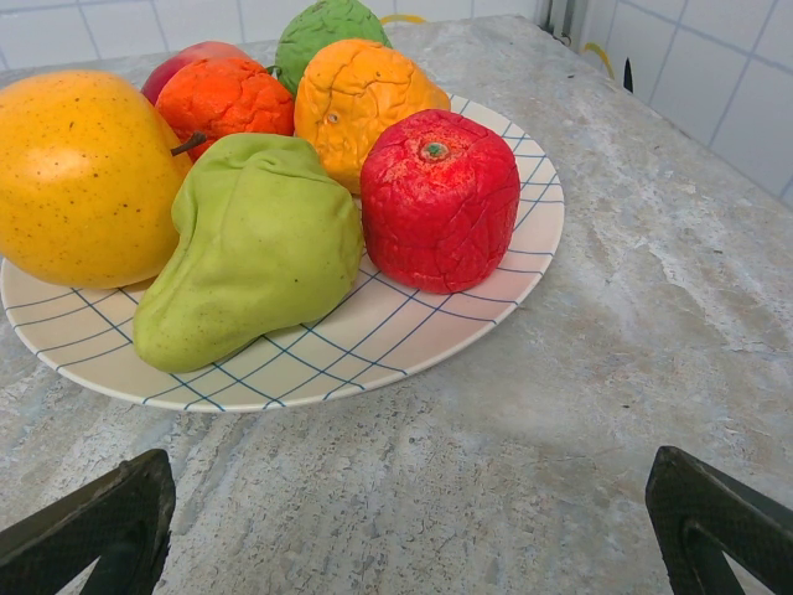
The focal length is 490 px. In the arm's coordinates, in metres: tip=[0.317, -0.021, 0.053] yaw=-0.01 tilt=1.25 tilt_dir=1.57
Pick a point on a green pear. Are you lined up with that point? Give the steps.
Green pear: pixel (254, 249)
Spot straight below the gripper: (418, 556)
Error right in the image ≈ -0.045 m
Error up in the image ≈ 0.066 m
Image right, in the arm's axes = (cos(yaw), sin(yaw)) = (cos(-0.01), sin(-0.01)) = (1.000, -0.010)
Image up, in the arm's axes = (-sin(yaw), cos(yaw)) = (0.010, 1.000)
Move = error right * image right + error up * image up = -0.045 * (1.000, -0.010) + 0.066 * (0.010, 1.000) = (-0.044, 0.066) m
New position = tip + move = (0.317, -0.021) + (-0.044, 0.066) = (0.273, 0.045) m
Distance to move = sqrt((-0.044)^2 + 0.066^2) = 0.079 m
Lined up (within 0.02 m)? 0.079 >= 0.02, so no
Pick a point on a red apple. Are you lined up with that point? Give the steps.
Red apple: pixel (440, 198)
Spot straight below the gripper: (418, 556)
Error right in the image ≈ 0.009 m
Error up in the image ≈ 0.085 m
Image right, in the arm's axes = (cos(yaw), sin(yaw)) = (cos(-0.01), sin(-0.01)) = (1.000, -0.010)
Image up, in the arm's axes = (-sin(yaw), cos(yaw)) = (0.010, 1.000)
Move = error right * image right + error up * image up = 0.009 * (1.000, -0.010) + 0.085 * (0.010, 1.000) = (0.010, 0.085) m
New position = tip + move = (0.317, -0.021) + (0.010, 0.085) = (0.327, 0.064) m
Distance to move = sqrt(0.010^2 + 0.085^2) = 0.086 m
Lined up (within 0.02 m)? 0.086 >= 0.02, so no
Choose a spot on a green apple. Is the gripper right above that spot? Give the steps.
Green apple: pixel (324, 27)
Spot straight below the gripper: (418, 556)
Error right in the image ≈ -0.041 m
Error up in the image ≈ 0.222 m
Image right, in the arm's axes = (cos(yaw), sin(yaw)) = (cos(-0.01), sin(-0.01)) = (1.000, -0.010)
Image up, in the arm's axes = (-sin(yaw), cos(yaw)) = (0.010, 1.000)
Move = error right * image right + error up * image up = -0.041 * (1.000, -0.010) + 0.222 * (0.010, 1.000) = (-0.039, 0.222) m
New position = tip + move = (0.317, -0.021) + (-0.039, 0.222) = (0.278, 0.201) m
Distance to move = sqrt((-0.039)^2 + 0.222^2) = 0.225 m
Lined up (within 0.02 m)? 0.225 >= 0.02, so no
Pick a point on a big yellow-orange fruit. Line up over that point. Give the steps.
Big yellow-orange fruit: pixel (81, 175)
Spot straight below the gripper: (418, 556)
Error right in the image ≈ -0.105 m
Error up in the image ≈ 0.094 m
Image right, in the arm's axes = (cos(yaw), sin(yaw)) = (cos(-0.01), sin(-0.01)) = (1.000, -0.010)
Image up, in the arm's axes = (-sin(yaw), cos(yaw)) = (0.010, 1.000)
Move = error right * image right + error up * image up = -0.105 * (1.000, -0.010) + 0.094 * (0.010, 1.000) = (-0.104, 0.095) m
New position = tip + move = (0.317, -0.021) + (-0.104, 0.095) = (0.213, 0.074) m
Distance to move = sqrt((-0.104)^2 + 0.095^2) = 0.141 m
Lined up before moving (within 0.02 m)? 0.141 >= 0.02, so no
